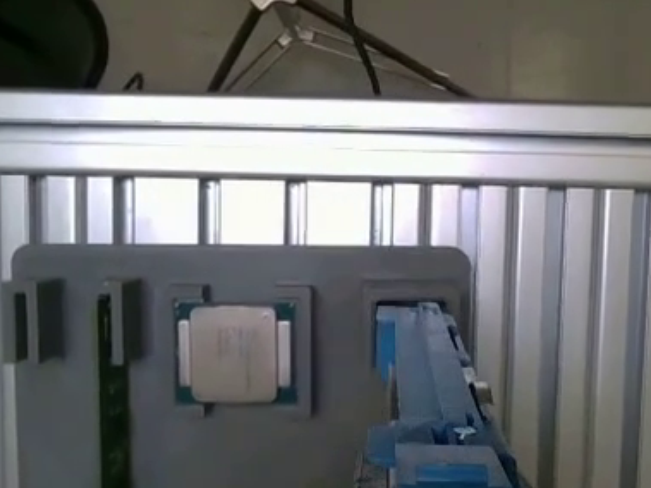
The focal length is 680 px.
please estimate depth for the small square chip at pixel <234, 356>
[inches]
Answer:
11.7in.
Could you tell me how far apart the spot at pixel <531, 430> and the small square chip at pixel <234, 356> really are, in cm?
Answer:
14.0cm.
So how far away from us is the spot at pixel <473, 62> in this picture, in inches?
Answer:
43.7in.
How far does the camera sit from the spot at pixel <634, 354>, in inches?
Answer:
12.0in.
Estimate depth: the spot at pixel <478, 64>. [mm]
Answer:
1109mm.
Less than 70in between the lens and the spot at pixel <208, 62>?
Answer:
Yes.
